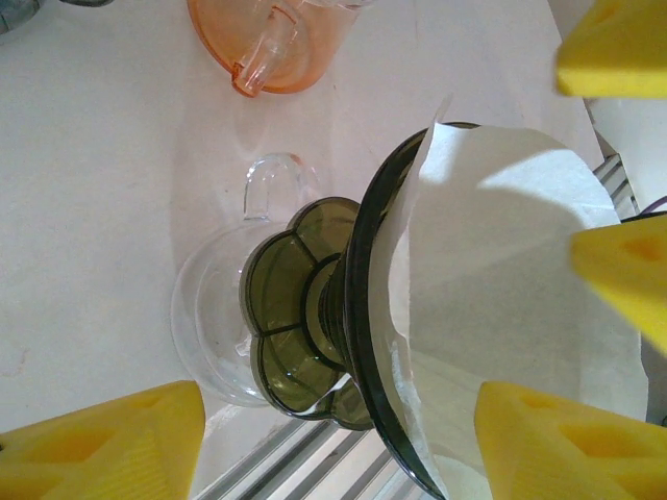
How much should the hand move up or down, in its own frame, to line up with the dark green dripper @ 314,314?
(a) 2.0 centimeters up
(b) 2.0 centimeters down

b

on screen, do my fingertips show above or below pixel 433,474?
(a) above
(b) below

a

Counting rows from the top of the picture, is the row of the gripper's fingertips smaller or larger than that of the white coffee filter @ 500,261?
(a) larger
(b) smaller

a

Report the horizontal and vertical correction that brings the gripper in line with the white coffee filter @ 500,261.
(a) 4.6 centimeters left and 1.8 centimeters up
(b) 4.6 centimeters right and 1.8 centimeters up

b

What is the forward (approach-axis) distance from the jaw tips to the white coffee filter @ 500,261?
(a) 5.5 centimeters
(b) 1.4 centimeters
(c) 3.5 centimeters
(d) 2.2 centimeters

c

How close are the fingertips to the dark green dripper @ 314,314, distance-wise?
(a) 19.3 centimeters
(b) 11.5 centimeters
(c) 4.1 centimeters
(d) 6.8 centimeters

d

